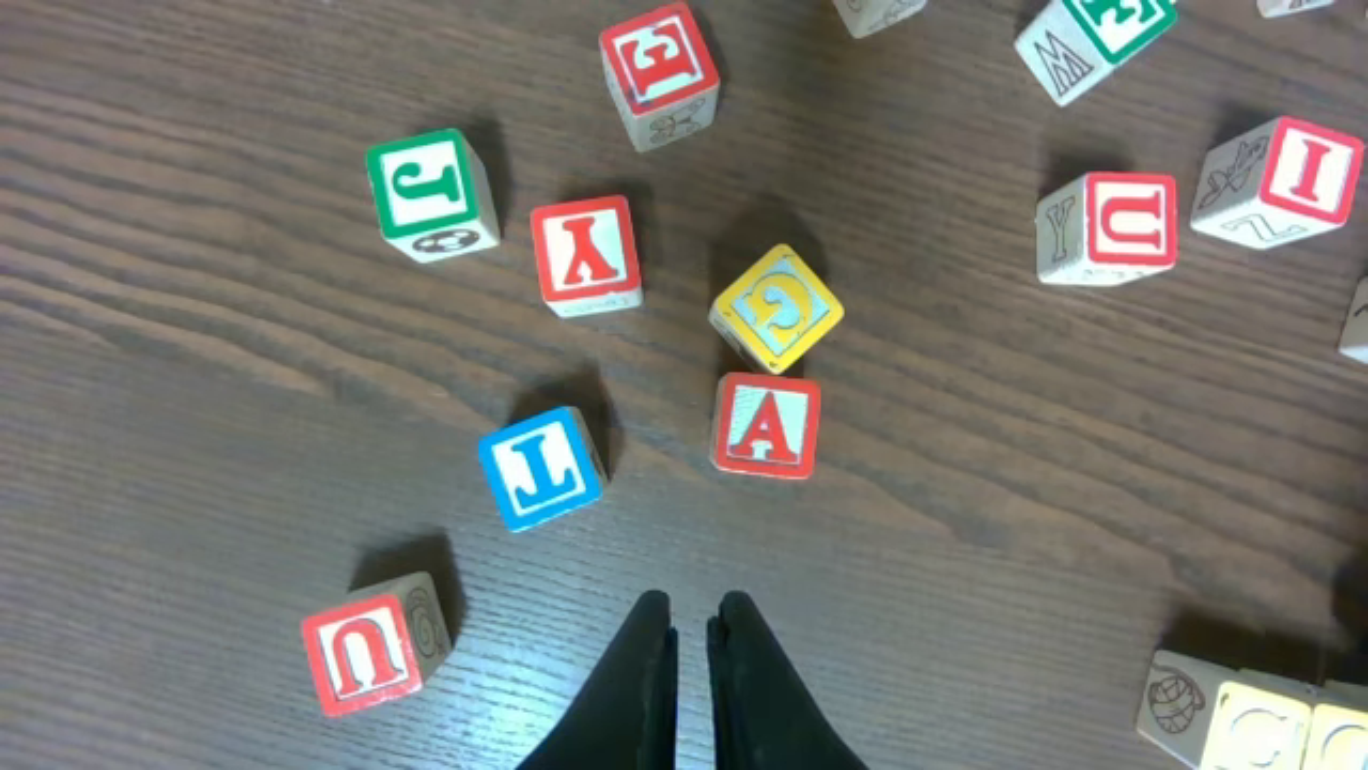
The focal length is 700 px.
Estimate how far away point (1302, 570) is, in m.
0.25
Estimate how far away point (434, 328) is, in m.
0.24
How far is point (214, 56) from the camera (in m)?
0.24
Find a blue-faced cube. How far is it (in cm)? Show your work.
Pixel: (539, 458)
Edge pixels: (492, 488), (593, 447)
Size in pixels = sqrt((593 - 492)^2 + (488 - 447)^2) = 109 px
Physical size ≈ 3.3 cm
Distance = focal length * physical size / size in pixels = 700 * 3.3 / 109 = 21.2 cm
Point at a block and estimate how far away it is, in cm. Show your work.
Pixel: (1279, 174)
Edge pixels: (1261, 250), (1294, 119)
Size in pixels = sqrt((1294 - 1261)^2 + (250 - 119)^2) = 135 px
Physical size ≈ 4.4 cm
Distance = focal length * physical size / size in pixels = 700 * 4.4 / 135 = 22.8 cm
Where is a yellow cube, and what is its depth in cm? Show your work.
Pixel: (776, 311)
Edge pixels: (736, 348), (815, 275)
Size in pixels = sqrt((815 - 736)^2 + (348 - 275)^2) = 108 px
Physical size ≈ 3.3 cm
Distance = focal length * physical size / size in pixels = 700 * 3.3 / 108 = 21.4 cm
